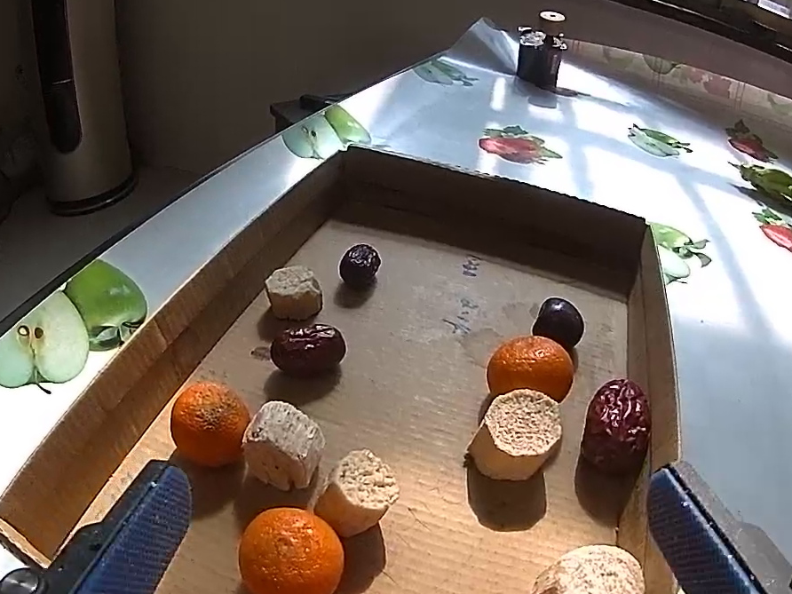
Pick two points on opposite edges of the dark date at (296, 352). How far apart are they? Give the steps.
Actual size ≈ 3.2 cm
Edge pixels: (270, 356), (344, 345)
Apparent size = √((344 - 270)² + (356 - 345)²) = 75 px
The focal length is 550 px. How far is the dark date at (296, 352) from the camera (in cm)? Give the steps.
Distance = focal length · actual size / apparent size = 550 · 3.2 / 75 = 23.5 cm
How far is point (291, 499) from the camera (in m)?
0.19
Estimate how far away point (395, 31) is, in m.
1.34
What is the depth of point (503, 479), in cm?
19.9
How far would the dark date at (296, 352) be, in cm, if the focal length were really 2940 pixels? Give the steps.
Distance = focal length · actual size / apparent size = 2940 · 3.2 / 75 = 125.4 cm
